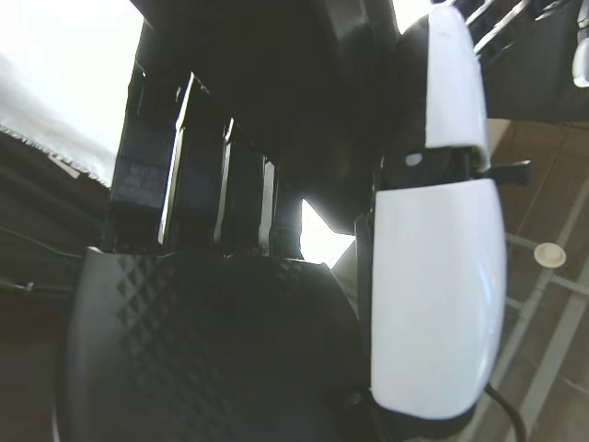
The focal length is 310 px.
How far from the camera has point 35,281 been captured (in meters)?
0.477

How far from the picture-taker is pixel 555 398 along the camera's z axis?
2.163 metres

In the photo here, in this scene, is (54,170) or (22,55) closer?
(22,55)

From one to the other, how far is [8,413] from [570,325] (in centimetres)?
274.0

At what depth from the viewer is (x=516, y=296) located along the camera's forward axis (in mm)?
2064

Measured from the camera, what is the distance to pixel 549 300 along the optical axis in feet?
6.843

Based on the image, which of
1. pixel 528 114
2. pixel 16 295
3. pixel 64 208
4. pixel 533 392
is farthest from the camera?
pixel 533 392

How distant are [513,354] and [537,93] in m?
1.753

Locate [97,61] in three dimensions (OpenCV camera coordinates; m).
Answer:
(-0.213, -0.187, 0.306)

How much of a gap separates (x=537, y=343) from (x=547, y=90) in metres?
1.770

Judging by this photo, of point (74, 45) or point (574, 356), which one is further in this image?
point (574, 356)

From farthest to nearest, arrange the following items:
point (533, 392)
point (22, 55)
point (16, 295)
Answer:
point (533, 392) > point (16, 295) > point (22, 55)

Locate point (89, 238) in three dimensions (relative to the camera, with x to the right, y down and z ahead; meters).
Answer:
(-0.465, -0.011, 0.655)

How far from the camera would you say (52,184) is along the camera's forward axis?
1.910 feet

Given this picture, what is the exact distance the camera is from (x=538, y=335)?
2.036m

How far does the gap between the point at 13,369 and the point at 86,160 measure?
317 mm

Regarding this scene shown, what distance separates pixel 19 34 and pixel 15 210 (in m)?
0.395

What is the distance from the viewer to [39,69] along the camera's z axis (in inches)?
10.87

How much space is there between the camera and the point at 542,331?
2.041 meters

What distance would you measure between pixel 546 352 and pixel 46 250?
2619 mm

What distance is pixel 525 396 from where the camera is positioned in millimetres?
1904

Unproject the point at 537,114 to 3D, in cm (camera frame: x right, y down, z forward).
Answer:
(79.0, -43.6, 101.3)
